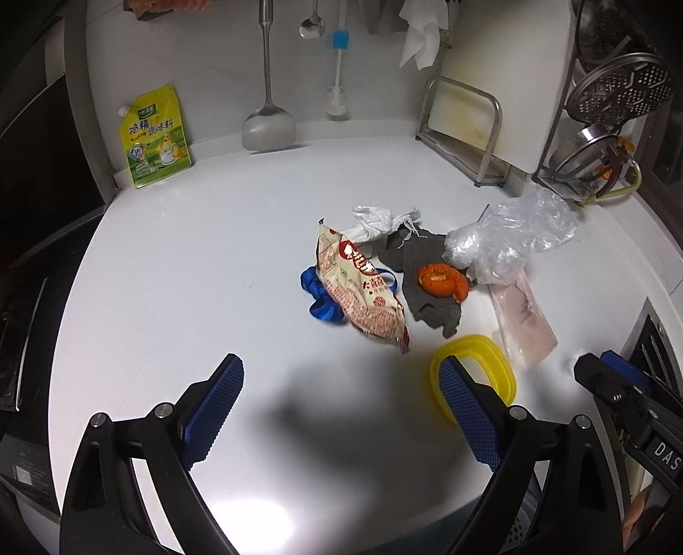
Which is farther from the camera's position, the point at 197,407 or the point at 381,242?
the point at 381,242

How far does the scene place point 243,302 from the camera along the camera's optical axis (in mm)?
226

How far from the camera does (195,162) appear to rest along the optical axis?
1.351 ft

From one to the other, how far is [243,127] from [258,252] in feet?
0.852

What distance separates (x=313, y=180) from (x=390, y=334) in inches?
10.74

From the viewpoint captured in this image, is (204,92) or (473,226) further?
(204,92)

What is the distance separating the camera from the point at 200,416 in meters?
0.068

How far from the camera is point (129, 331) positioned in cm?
19.3

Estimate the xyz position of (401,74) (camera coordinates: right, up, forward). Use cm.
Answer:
(12.2, 43.5, 39.7)

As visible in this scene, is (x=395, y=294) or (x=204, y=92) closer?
(x=395, y=294)

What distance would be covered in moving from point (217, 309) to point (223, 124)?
379 millimetres

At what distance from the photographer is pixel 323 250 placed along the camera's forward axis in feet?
0.688

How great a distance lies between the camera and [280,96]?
0.381 meters

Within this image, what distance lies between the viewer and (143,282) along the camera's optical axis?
231 mm

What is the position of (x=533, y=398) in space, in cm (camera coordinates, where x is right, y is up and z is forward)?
(17.5, -10.3, 17.4)

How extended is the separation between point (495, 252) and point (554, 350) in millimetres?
135

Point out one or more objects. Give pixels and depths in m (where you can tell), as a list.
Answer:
- pale wall [205, 64]
- glossy white bench [171, 265]: 0.249 m
- white cloth [421, 43]
- steel ladle [268, 124]: 0.360 m

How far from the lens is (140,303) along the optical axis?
0.703 ft
